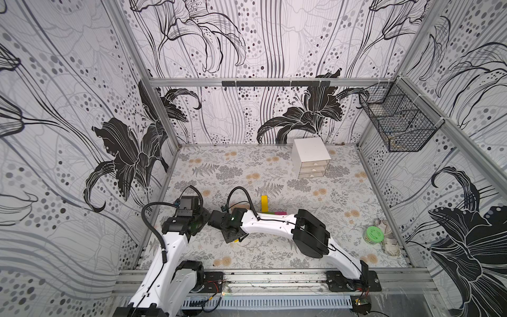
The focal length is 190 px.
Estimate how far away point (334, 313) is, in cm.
68.9
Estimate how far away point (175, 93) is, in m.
1.003
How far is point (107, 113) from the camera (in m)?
0.703
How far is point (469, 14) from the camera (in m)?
0.626
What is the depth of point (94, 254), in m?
0.665
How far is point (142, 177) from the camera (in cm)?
92.2
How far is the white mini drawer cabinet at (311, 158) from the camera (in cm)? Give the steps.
Physical size ≈ 21.7 cm
Opposite edges: (310, 138), (312, 177)
Apparent size = √((312 - 310)² + (177 - 138)²) = 39 px
Distance = focal length × physical size / apparent size = 190 × 21.7 / 39 = 105.7 cm
